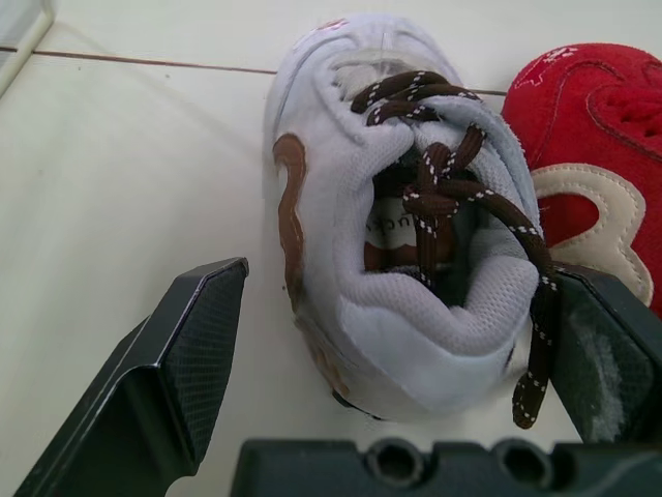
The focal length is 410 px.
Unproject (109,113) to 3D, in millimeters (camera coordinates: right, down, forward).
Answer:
(-91, -56, 165)

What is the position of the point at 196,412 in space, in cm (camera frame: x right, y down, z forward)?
(-2.3, 2.8, 7.0)

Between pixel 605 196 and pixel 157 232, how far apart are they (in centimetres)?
13.9

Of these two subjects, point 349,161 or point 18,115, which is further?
point 18,115

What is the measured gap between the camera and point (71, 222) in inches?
5.55

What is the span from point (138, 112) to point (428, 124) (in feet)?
0.437

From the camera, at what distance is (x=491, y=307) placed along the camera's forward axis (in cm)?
7.3

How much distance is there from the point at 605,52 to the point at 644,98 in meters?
0.032

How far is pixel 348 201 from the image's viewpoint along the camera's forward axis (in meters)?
0.078

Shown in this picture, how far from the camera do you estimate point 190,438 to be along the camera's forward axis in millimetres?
68

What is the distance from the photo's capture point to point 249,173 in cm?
15.8

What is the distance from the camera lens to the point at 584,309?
7.2cm

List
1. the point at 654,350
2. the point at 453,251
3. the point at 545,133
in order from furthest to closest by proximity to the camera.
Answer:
the point at 545,133 > the point at 453,251 > the point at 654,350

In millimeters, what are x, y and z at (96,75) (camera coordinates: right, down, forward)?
(-101, -75, 174)

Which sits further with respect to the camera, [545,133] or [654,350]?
[545,133]

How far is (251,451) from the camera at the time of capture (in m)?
0.049

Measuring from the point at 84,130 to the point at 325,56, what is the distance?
108 millimetres

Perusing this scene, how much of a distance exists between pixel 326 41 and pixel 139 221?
0.088m

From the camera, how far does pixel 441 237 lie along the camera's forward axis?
8.1 centimetres

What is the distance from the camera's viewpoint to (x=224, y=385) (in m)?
0.084

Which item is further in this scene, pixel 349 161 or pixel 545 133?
pixel 545 133

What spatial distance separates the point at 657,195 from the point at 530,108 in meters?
0.047

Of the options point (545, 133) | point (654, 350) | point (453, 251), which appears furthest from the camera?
point (545, 133)
